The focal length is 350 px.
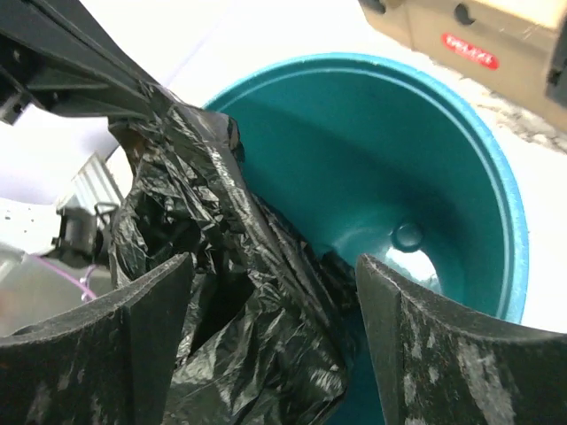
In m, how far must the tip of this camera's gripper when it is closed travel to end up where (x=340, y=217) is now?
0.299

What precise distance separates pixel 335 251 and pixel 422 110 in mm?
286

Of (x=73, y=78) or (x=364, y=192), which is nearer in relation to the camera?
(x=73, y=78)

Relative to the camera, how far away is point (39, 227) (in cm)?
49.9

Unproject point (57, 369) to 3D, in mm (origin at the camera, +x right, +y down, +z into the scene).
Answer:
(-42, 28, 63)

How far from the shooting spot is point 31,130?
2.287 feet

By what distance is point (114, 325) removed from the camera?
0.274ft

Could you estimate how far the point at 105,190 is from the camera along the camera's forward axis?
737 mm

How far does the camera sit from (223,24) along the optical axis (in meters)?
0.730

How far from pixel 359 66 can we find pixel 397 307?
0.532 feet

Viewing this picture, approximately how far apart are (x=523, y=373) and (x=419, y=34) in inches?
19.57

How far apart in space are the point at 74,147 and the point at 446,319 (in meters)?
0.877

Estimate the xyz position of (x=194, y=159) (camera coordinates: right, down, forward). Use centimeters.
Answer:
(-5.1, -3.0, 19.2)

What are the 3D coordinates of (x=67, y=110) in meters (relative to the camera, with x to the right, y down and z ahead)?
(-0.133, -0.064, 0.209)

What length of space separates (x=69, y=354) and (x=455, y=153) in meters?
0.202

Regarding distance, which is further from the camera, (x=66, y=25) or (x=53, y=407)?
(x=66, y=25)

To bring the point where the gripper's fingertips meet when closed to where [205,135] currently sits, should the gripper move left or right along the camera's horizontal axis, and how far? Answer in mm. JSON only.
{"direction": "left", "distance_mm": 38}

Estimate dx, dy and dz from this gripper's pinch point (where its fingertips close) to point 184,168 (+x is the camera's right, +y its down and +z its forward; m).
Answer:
(-0.052, -0.046, 0.048)

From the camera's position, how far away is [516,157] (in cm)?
40.0

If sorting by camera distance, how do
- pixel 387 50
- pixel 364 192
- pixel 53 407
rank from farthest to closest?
pixel 387 50 > pixel 364 192 > pixel 53 407

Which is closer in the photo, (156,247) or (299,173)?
(156,247)

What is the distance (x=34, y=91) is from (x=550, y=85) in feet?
1.269

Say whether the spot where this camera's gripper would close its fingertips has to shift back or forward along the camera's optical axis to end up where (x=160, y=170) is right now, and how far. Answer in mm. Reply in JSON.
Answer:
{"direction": "forward", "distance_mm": 64}

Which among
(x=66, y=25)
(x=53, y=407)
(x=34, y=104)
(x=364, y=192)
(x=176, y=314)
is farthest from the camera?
(x=364, y=192)

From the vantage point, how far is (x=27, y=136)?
0.701 m

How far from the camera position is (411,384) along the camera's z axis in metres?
0.084

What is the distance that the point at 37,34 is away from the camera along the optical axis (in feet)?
0.534
